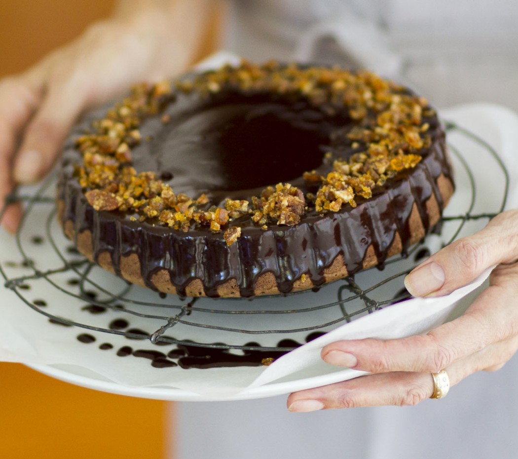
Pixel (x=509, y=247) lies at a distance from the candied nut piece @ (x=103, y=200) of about 7.5in.
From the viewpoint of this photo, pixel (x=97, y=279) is 17.8in away.
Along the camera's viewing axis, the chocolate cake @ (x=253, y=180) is 16.7in out.
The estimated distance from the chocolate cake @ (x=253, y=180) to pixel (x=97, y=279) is 3.9in.
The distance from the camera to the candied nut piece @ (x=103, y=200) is 16.3in.
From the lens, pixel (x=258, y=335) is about 16.0in away.
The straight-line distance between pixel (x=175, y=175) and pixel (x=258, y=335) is 3.7in.
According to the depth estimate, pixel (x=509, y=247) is 15.2in from the camera.
